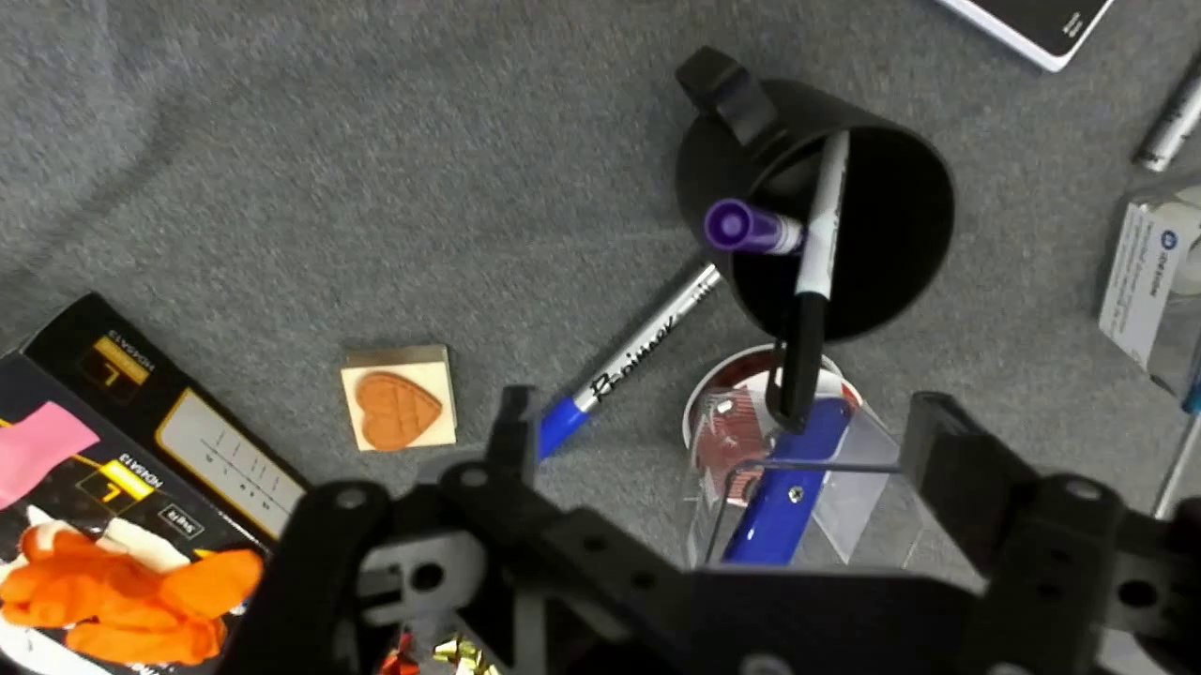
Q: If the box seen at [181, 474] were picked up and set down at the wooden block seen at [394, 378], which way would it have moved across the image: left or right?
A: Right
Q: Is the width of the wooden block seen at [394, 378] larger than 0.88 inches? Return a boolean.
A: True
